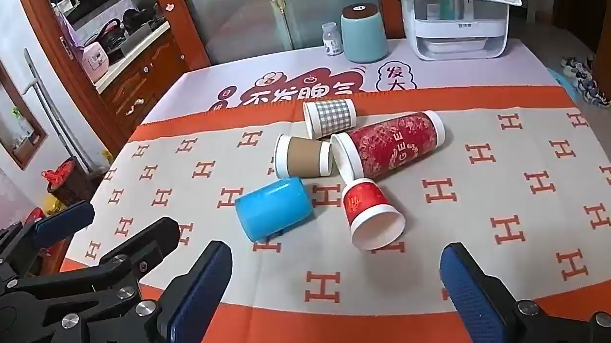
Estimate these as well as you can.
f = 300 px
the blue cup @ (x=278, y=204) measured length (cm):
11
